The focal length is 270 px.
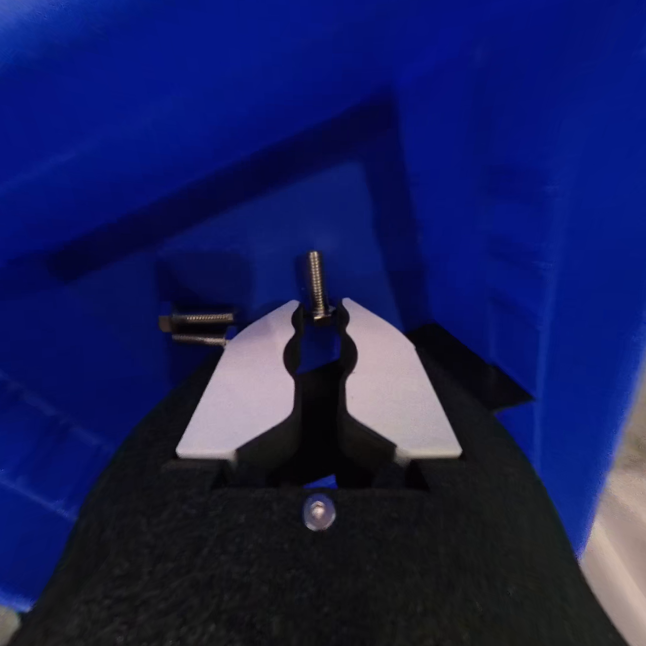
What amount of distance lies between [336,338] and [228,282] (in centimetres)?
7.5

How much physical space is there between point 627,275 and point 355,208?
10.6cm

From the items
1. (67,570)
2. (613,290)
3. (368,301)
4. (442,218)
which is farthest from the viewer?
(368,301)

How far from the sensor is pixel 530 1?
0.061m

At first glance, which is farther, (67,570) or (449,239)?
(449,239)

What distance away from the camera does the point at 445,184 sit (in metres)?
0.114

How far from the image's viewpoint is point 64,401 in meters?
0.122

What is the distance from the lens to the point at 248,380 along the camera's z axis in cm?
8.2

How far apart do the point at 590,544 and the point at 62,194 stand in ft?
2.307

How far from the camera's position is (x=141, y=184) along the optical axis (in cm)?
9.5

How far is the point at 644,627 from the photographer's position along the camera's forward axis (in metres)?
0.342

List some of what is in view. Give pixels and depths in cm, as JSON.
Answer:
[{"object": "blue bin", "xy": [489, 175], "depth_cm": 9.1}, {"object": "steel bolt", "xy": [315, 283], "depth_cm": 13.1}]

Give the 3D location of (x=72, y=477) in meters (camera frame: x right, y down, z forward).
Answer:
(-0.106, 0.065, 0.115)

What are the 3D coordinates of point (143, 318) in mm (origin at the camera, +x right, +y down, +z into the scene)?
(-101, -3, 153)

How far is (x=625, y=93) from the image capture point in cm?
5.4

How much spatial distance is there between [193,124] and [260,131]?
1.47 inches

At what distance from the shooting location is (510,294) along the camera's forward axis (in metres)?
0.107
